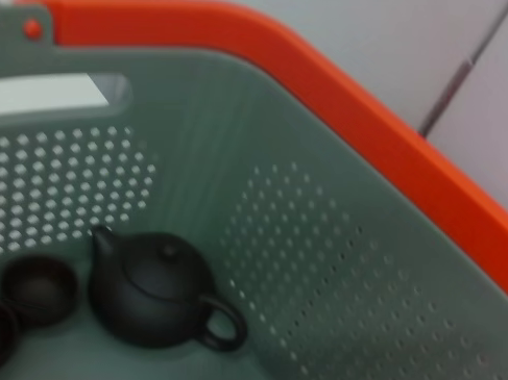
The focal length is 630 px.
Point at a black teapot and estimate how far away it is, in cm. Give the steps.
Position in the image: (151, 289)
Endpoints: (165, 346), (172, 235)
Apparent size = √((172 − 165)² + (346 − 235)²) = 111 px
Actual size ≈ 7.1 cm
Depth = focal length × actual size / apparent size = 630 × 7.1 / 111 = 40.3 cm
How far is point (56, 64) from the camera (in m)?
0.30
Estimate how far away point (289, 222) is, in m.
0.36
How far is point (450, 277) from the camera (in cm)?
28.4
